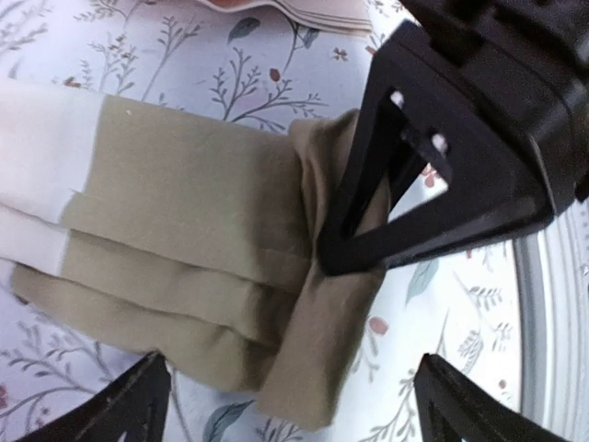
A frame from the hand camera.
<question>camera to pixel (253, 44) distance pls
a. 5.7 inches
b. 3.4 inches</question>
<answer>a</answer>
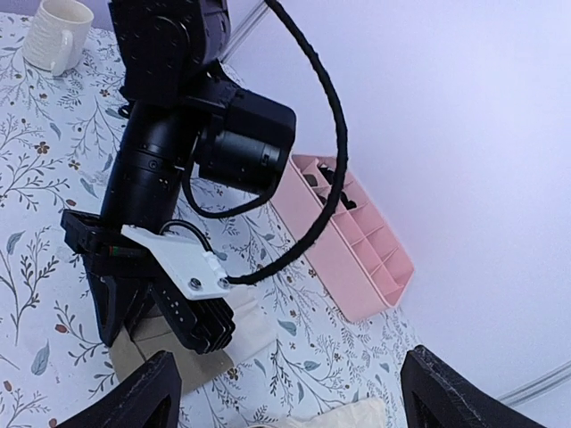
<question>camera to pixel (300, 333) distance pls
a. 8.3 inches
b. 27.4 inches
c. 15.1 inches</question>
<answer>c</answer>
